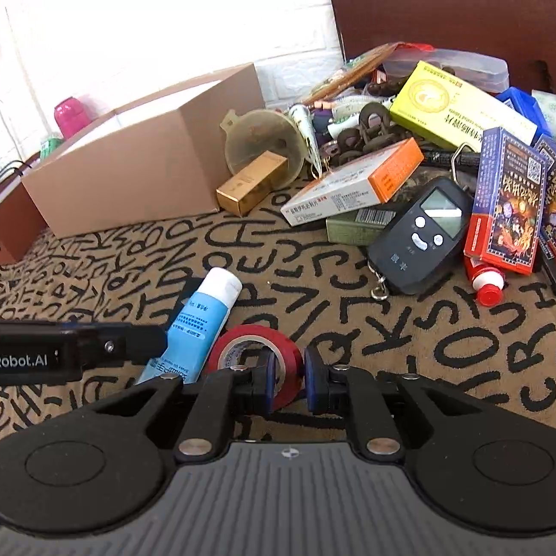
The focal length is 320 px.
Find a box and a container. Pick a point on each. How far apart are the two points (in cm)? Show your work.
Box: at (242, 192), depth ~ 29.9 cm
Container: at (486, 72), depth ~ 21.8 cm
Gap in the image plane ~ 26.3 cm
Depth gap = 29.9 - 21.8 = 8.1 cm
Distance = sqrt(gap in the image plane**2 + depth gap**2) = sqrt(26.3**2 + 8.1**2) = 27.5 cm
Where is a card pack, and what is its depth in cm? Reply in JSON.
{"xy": [510, 186], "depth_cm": 16.5}
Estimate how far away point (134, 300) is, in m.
0.259
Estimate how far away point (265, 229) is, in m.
0.288
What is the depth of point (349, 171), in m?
0.235
